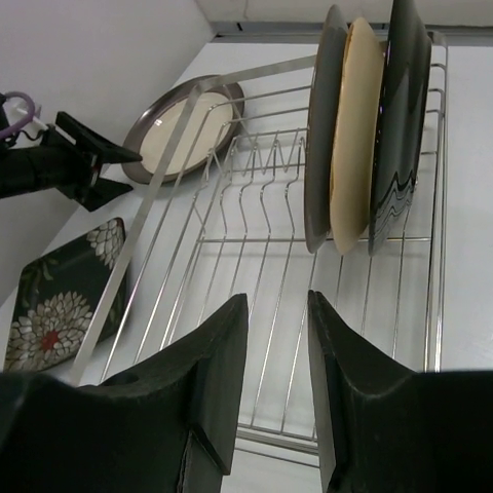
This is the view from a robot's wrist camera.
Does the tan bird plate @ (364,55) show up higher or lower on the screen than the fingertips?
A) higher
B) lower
A) higher
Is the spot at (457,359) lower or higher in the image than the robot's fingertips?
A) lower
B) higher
A) lower
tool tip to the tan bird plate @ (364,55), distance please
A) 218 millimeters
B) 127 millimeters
A) 218 millimeters
